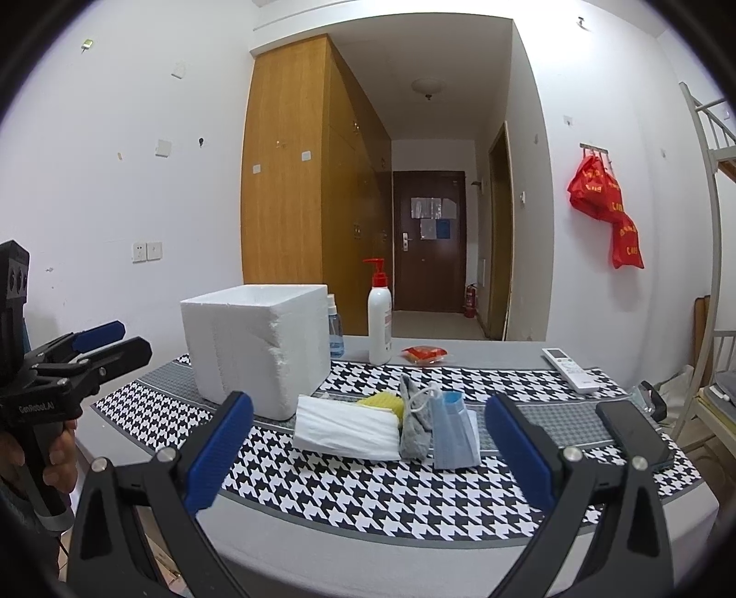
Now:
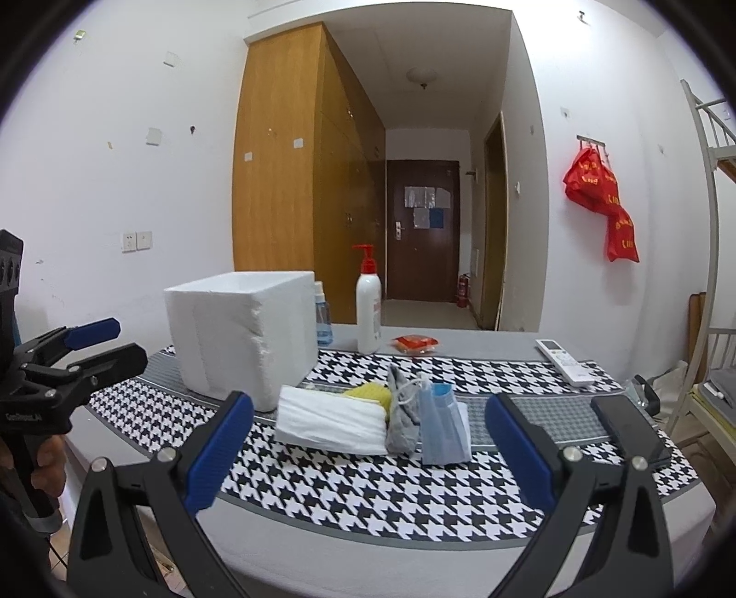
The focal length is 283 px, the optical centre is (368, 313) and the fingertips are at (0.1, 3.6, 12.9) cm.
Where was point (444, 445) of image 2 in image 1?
[455, 450]
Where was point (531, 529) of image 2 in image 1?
[536, 528]
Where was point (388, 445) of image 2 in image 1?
[401, 451]
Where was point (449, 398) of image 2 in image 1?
[459, 405]
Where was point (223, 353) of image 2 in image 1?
[240, 363]
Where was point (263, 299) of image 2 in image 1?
[281, 312]
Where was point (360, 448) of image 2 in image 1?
[375, 454]
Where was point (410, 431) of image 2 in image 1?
[422, 438]
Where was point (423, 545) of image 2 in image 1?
[436, 544]
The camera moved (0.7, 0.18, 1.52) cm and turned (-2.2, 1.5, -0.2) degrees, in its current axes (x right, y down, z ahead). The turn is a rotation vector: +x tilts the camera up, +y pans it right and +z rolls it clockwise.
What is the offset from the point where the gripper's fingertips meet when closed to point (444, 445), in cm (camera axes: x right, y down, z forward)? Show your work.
In image 1: (455, 450)
Lens distortion: too large to triangulate
Depth by eye ≈ 24.0 cm
Right of the camera ≈ 7.2 cm
Down from the camera ≈ 12.5 cm
From the fingertips = (right, down, depth) - fingertips = (7.2, 12.5, 24.0) - (0.1, 3.6, 12.9) = (7.1, 8.9, 11.1) cm
Between the fingers? no
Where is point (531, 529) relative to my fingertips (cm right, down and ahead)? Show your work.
In image 1: (536, 528)
Lens distortion: too large to triangulate
Depth by eye ≈ 15.3 cm
Right of the camera ≈ 13.6 cm
Down from the camera ≈ 18.1 cm
From the fingertips = (right, down, depth) - fingertips = (13.6, 18.1, 15.3) - (0.1, 3.6, 12.9) = (13.5, 14.5, 2.4) cm
Between the fingers? no
